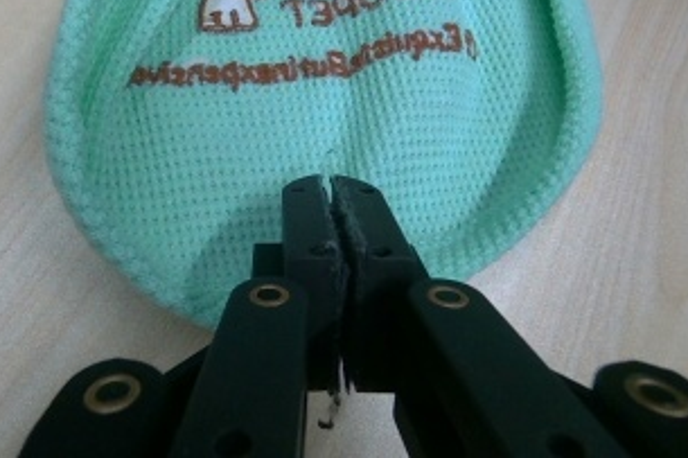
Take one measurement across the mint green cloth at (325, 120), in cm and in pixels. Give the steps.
True size ~ 12.7 cm
Edge pixels: (46, 120), (596, 120)
Size in pixels = 596 - 46 = 550 px
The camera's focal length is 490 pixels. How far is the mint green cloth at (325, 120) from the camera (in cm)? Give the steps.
Depth = focal length * true size / size in pixels = 490 * 12.7 / 550 = 11.3 cm
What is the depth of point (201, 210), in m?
0.095
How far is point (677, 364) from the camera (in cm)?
11.7
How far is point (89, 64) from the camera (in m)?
0.100
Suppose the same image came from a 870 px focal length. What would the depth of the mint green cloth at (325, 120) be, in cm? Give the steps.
Depth = focal length * true size / size in pixels = 870 * 12.7 / 550 = 20.1 cm
